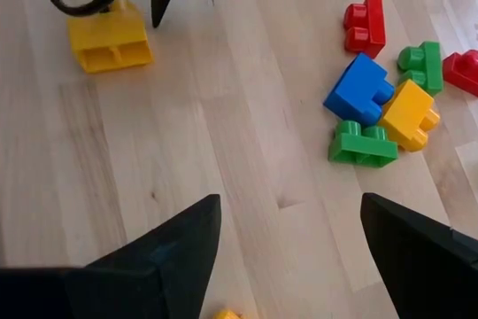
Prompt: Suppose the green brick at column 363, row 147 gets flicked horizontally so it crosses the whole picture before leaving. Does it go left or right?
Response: Left.

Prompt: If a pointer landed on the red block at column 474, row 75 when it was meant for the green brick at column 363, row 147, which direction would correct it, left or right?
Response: Left.

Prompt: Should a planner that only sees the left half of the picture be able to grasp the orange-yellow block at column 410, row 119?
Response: No.

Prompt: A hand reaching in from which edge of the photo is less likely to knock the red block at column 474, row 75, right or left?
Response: Left.

